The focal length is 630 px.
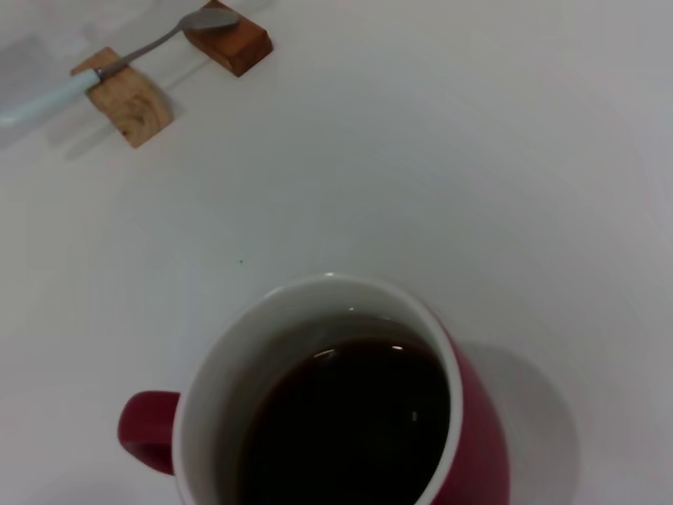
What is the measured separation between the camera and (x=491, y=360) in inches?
9.78

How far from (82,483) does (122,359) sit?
2.17 inches

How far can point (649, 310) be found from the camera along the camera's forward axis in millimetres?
243

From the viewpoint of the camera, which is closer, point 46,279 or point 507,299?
point 507,299

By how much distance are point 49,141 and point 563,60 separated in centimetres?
30.5

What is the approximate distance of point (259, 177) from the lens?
0.337 metres

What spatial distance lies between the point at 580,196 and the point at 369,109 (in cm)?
12.2

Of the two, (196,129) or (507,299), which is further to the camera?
(196,129)

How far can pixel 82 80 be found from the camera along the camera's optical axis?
366mm

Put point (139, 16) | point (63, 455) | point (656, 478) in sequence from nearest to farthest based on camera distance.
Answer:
point (656, 478) → point (63, 455) → point (139, 16)

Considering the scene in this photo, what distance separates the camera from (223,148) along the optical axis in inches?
14.01

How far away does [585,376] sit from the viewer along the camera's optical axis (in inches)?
9.29

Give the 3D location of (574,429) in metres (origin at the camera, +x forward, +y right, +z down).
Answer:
(0.227, 0.081, 0.062)

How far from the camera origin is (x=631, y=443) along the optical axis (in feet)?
0.721

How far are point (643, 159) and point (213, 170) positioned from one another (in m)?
0.212

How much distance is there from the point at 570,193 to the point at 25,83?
1.215 feet

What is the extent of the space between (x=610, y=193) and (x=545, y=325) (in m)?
0.070

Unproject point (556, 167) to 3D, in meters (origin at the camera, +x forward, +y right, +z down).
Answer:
(0.290, 0.097, -0.039)

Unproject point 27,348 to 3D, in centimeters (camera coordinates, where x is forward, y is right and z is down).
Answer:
(31.2, -15.3, 4.6)

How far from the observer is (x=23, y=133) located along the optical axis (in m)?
0.413

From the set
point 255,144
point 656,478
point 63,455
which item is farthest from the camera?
point 255,144

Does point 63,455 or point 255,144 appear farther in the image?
point 255,144

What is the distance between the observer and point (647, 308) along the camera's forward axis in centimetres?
24.4
